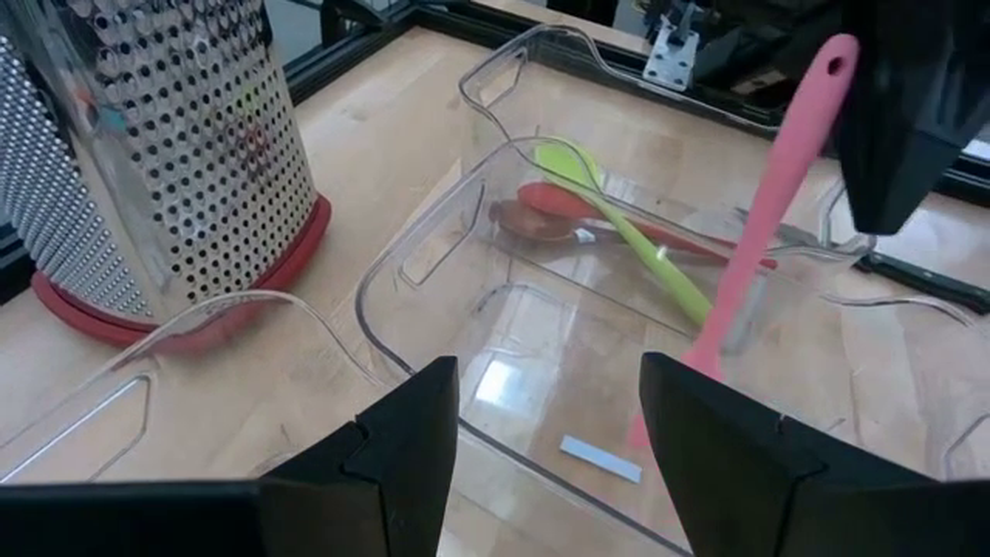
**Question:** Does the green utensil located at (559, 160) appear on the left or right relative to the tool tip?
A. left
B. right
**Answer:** B

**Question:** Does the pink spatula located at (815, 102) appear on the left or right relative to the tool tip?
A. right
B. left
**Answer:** A

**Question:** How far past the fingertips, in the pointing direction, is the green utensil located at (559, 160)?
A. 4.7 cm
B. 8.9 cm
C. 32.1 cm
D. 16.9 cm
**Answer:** C

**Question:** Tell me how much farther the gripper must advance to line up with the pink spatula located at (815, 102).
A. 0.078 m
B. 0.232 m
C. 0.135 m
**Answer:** A

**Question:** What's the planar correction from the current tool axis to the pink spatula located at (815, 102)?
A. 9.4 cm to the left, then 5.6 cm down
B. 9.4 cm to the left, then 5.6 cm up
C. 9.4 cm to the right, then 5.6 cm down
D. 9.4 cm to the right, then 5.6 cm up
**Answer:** D

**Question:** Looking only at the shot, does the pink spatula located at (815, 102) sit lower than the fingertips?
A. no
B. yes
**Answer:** A

